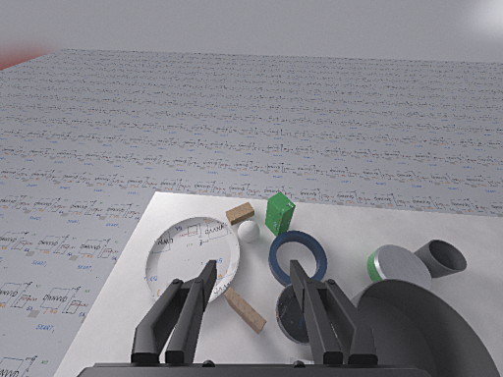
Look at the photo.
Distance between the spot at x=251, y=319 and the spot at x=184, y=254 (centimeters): 18
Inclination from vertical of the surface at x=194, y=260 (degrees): 90
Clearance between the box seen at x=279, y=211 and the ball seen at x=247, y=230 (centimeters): 2
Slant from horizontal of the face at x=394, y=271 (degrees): 0
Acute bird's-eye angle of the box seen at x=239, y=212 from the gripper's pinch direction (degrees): 29
